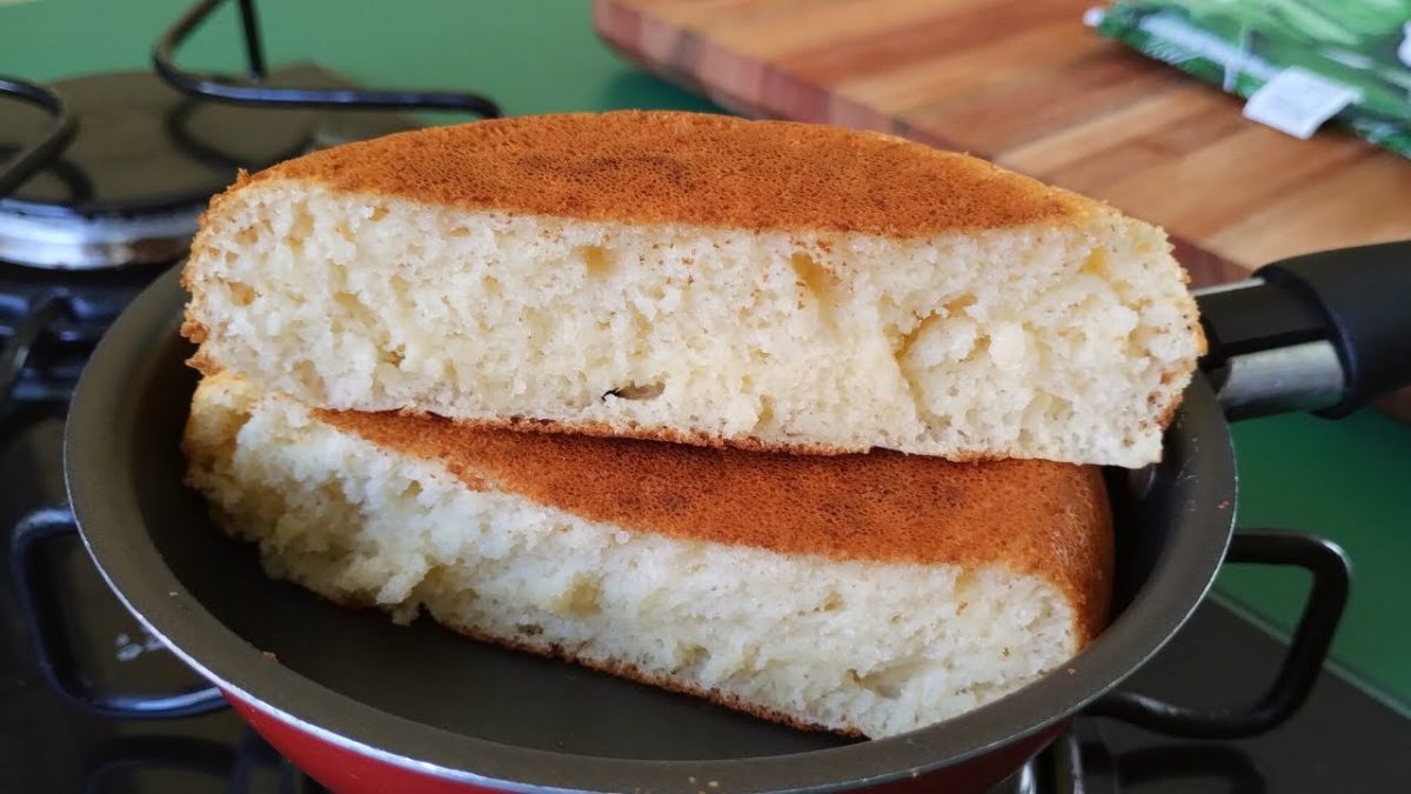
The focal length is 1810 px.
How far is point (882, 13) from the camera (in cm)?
52.0
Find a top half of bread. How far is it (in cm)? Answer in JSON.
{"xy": [700, 288], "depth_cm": 32.0}
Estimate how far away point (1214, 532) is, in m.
0.29
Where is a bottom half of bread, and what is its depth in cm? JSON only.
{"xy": [623, 582], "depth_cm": 32.3}
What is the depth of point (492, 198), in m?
0.31
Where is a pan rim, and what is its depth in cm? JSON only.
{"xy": [597, 773], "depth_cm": 25.4}
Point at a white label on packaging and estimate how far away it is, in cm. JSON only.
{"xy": [1298, 102], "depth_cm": 46.0}
